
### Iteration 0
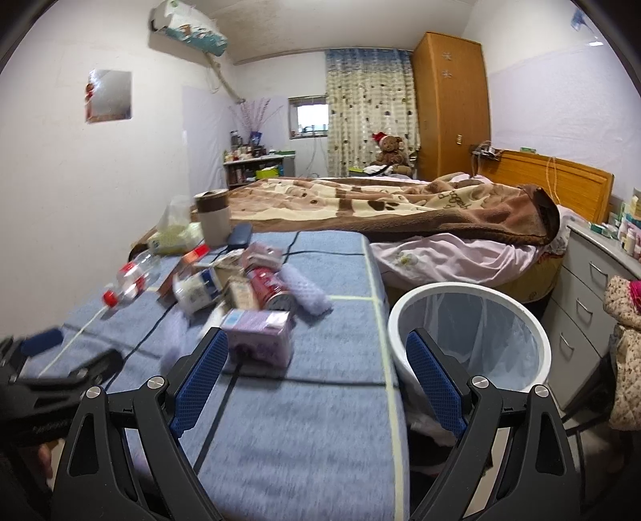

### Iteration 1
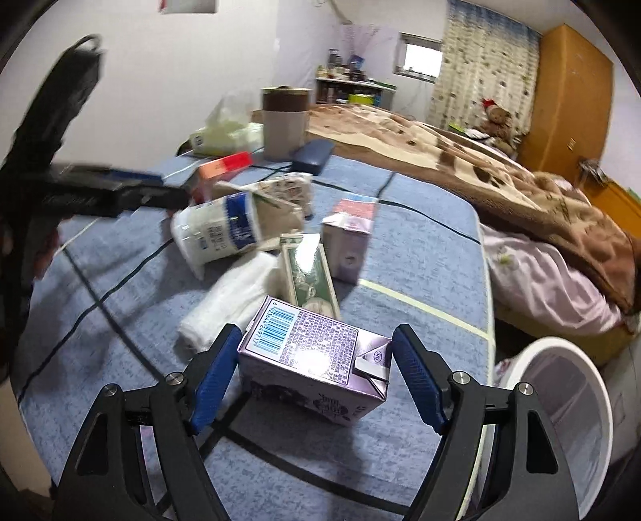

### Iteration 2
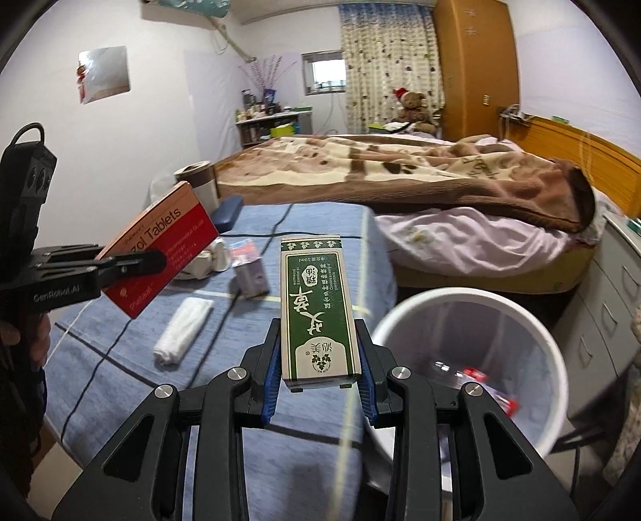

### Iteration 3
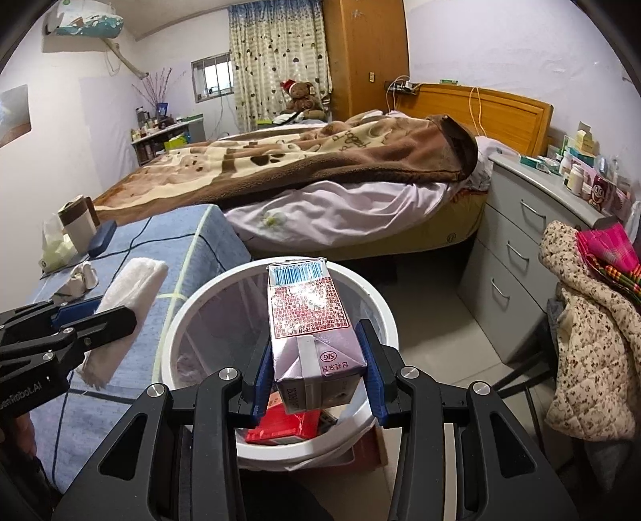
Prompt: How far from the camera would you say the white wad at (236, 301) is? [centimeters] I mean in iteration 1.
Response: 16.9 centimeters

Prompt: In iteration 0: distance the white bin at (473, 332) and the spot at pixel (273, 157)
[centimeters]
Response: 253.9 centimeters

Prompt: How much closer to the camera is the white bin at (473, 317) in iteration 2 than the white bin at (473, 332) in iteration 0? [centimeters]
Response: 8.5 centimeters

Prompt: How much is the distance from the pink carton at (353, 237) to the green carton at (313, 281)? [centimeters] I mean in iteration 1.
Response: 4.8 centimeters

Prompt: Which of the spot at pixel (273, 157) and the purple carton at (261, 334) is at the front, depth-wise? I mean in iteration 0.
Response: the purple carton at (261, 334)

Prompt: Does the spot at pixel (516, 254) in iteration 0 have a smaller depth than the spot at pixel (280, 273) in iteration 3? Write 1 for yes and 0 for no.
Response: 0

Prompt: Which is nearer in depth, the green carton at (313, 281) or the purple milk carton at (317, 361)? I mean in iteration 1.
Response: the purple milk carton

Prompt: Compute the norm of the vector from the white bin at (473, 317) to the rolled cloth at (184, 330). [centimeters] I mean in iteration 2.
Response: 36.1 centimeters

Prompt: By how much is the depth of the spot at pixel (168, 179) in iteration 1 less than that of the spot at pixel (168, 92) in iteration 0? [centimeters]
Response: 102.8 centimeters

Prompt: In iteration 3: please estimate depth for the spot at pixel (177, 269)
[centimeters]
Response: 32.9 centimeters

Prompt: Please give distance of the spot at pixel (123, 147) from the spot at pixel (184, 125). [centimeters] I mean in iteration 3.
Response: 68.3 centimeters

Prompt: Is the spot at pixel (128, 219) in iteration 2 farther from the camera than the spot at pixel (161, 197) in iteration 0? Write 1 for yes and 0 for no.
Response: 0

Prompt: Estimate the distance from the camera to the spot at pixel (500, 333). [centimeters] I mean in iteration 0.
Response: 30.7 centimeters

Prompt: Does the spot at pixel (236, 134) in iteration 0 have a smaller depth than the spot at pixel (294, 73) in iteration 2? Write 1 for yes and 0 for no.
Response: 0

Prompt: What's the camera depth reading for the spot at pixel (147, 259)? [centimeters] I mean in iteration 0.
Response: 42.3 centimeters

